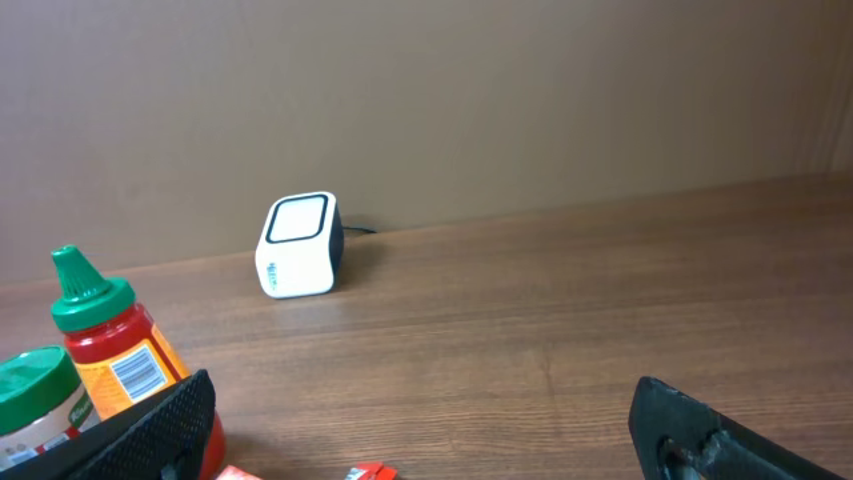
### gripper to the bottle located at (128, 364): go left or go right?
left

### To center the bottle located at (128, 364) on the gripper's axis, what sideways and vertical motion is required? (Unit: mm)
left: 175 mm, down: 103 mm

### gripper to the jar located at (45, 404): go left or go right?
left

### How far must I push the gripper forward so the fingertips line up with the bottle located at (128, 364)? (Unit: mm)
128 mm

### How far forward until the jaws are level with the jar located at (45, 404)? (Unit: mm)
144 mm

